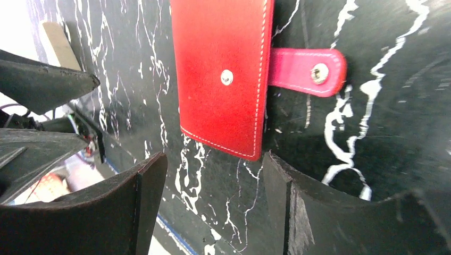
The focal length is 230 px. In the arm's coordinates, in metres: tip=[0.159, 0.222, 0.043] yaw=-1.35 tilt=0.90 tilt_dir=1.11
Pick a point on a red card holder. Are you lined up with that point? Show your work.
Red card holder: at (221, 28)
Going straight down, the gripper lands at: (228, 150)
Gap right in the picture ≈ -0.002 m
Gap up in the picture ≈ 0.076 m
Picture right, in the arm's axes = (cos(yaw), sin(yaw)) = (cos(-1.35), sin(-1.35)) = (0.219, -0.976)
Picture up, in the arm's axes = (-sin(yaw), cos(yaw)) = (0.976, 0.219)
Move = gap right × picture right + gap up × picture up = -0.002 × (0.219, -0.976) + 0.076 × (0.976, 0.219) = (0.074, 0.019) m
Target = tip + move = (0.159, 0.222) + (0.074, 0.019) = (0.233, 0.241) m
Length of the move = √(0.074² + 0.019²) = 0.076 m
Lined up (within 0.02 m)? 0.076 ≥ 0.02, so no
